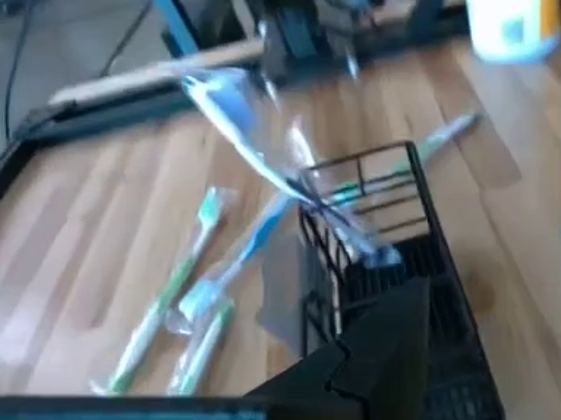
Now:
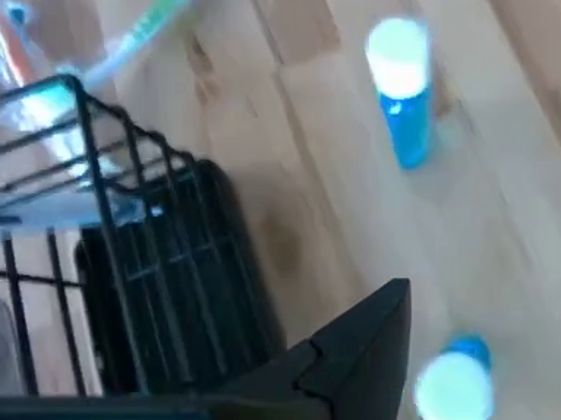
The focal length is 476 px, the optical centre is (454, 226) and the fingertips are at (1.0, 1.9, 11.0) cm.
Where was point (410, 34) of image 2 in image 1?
out of view
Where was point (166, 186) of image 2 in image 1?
[407, 246]
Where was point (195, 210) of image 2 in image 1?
[424, 261]
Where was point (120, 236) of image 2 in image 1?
[370, 275]
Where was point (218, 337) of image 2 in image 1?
[435, 352]
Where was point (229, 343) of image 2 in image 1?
[440, 356]
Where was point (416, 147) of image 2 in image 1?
out of view
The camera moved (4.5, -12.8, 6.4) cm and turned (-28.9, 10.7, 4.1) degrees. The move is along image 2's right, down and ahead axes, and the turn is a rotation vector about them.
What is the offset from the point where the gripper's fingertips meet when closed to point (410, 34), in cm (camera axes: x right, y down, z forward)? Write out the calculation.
In image 1: out of view, so can't triangulate
Estimated depth ≈ 17.1 cm
Right of the camera = (x − centre x) × depth ÷ focal length = (410 − 454) × 17.1 ÷ 476 = -1.6 cm
Down from the camera = (y − centre y) × depth ÷ focal length = (34 − 226) × 17.1 ÷ 476 = -6.9 cm
From the fingertips = (right, down, depth) − fingertips = (-1.6, -6.9, 17.1) − (1.0, 1.9, 11.0) = (-2.6, -8.8, 6.1) cm
Is that point where the fingertips would close? no
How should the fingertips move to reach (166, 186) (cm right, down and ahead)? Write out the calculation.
In image 1: (407, 246)
Lens distortion: small
Without the rotation = (407, 246) rotated by (28.9, -10.7, -4.1) degrees = (293, -9)
Disparity in y = -9 − 186 = -195 px
Pixels from centre = -9 − 226 = -235 px
Depth = (focal length × move down − pixels from centre × move ahead) ÷ disparity = (476 × (-12.8) − (-235) × 6.4) ÷ (-195) = (-6092.8 − (-1504)) ÷ (-195) = -4588.8 ÷ (-195) = 23.5 cm
Right of the camera ≈ -14.4 cm
Down from the camera ≈ -2.0 cm
From the fingertips = (right, down, depth) − fingertips = (-14.4, -2.0, 23.5) − (1.0, 1.9, 11.0) = (-15.4, -3.9, 12.5) cm
Is that point where the fingertips would close? no
